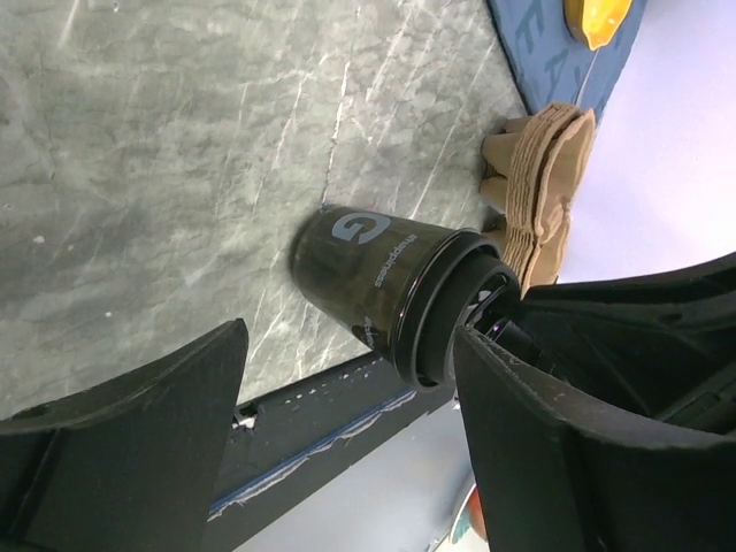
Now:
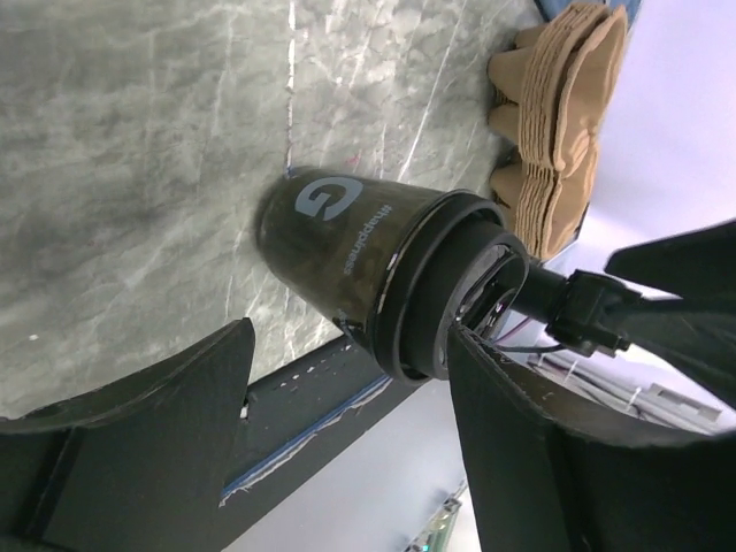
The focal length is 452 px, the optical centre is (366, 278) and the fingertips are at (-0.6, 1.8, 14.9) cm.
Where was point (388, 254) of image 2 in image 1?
[412, 274]
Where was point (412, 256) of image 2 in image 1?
[432, 277]
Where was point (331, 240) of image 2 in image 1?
[363, 261]
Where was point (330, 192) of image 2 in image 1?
[363, 223]
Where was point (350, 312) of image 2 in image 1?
[375, 319]
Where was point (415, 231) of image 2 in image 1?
[435, 257]
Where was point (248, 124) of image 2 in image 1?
[299, 163]
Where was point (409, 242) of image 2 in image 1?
[430, 265]
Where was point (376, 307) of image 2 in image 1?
[400, 317]
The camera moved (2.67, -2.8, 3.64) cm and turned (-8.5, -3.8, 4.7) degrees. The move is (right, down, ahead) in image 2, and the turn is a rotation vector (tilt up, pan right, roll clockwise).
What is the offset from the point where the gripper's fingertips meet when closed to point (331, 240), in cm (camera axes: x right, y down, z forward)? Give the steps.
Same point in image 1: (363, 261)
Lens distortion: small
Corrected for the turn = (363, 261) rotated by (8.5, 3.8, -4.7) degrees = (389, 192)
Parallax in x = 389 - 331 = 58 px
Pixels from centre = 389 - 366 = 23 px
Depth = (focal length * move right - pixels from centre * move ahead) / parallax = (452 * 2.67 - 23 * 3.64) / 58 = (1206.84 - 83.72) / 58 = 1123.12 / 58 = 19.4 cm
Right of the camera = (x - centre x) * depth / focal length = (331 - 366) * 19.4 / 452 = -1.5 cm
Down from the camera = (y - centre y) * depth / focal length = (240 - 278) * 19.4 / 452 = -1.6 cm
Offset = (right, down, depth) - fingertips = (-1.5, -1.6, 19.4) - (-0.6, 1.8, 14.9) = (-0.9, -3.4, 4.5) cm
Is that point where the fingertips would close? no
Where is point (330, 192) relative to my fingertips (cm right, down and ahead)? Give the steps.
Same point in image 1: (363, 223)
Lens distortion: small
Corrected for the turn = (363, 223) rotated by (8.5, 3.8, -4.7) degrees = (386, 152)
Parallax in x = 386 - 330 = 56 px
Pixels from centre = 386 - 366 = 20 px
Depth = (focal length * move right - pixels from centre * move ahead) / parallax = (452 * 2.67 - 20 * 3.64) / 56 = (1206.84 - 72.8) / 56 = 1134.04 / 56 = 20.3 cm
Right of the camera = (x - centre x) * depth / focal length = (330 - 366) * 20.3 / 452 = -1.6 cm
Down from the camera = (y - centre y) * depth / focal length = (192 - 278) * 20.3 / 452 = -3.9 cm
Offset = (right, down, depth) - fingertips = (-1.6, -3.9, 20.3) - (-0.6, 1.8, 14.9) = (-1.0, -5.7, 5.4) cm
Is that point where the fingertips would close? no
